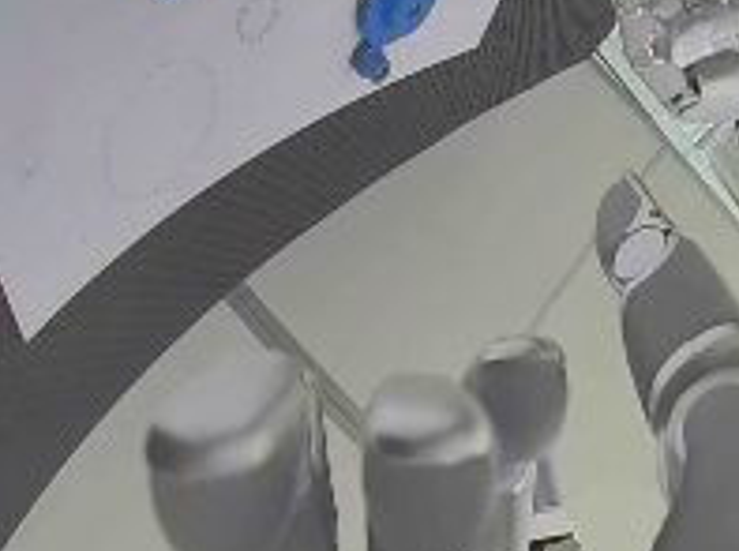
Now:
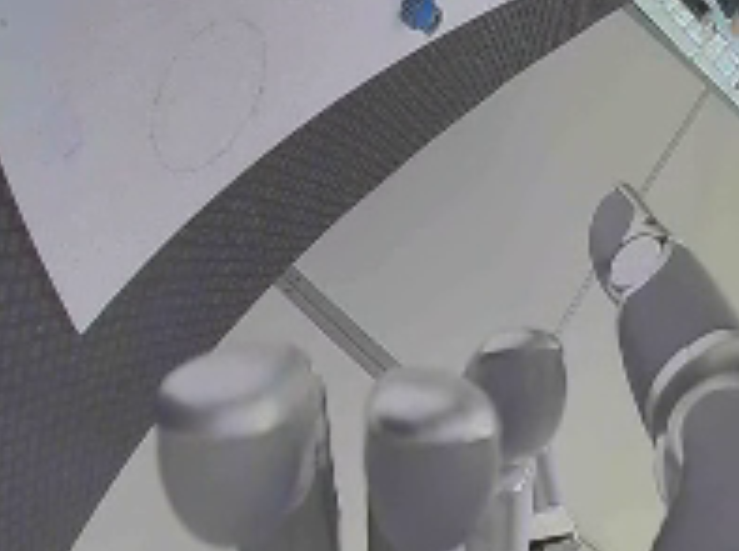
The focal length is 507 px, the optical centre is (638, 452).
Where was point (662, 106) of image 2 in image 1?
[620, 157]
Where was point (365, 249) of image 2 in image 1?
[316, 271]
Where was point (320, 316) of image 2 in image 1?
[264, 331]
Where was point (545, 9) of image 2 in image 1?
[500, 62]
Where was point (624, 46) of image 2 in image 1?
[583, 98]
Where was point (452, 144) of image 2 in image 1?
[408, 176]
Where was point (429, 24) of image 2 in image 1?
[377, 73]
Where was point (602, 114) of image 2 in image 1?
[557, 162]
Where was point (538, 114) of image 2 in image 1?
[495, 155]
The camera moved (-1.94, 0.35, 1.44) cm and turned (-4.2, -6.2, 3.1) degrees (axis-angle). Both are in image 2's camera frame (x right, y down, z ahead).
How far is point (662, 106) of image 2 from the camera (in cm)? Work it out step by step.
In image 1: (620, 157)
Lens distortion: too large to triangulate
Depth by eye ≈ 109.4 cm
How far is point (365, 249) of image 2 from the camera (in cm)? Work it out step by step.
In image 1: (316, 271)
Lens distortion: too large to triangulate
Depth by eye ≈ 95.3 cm
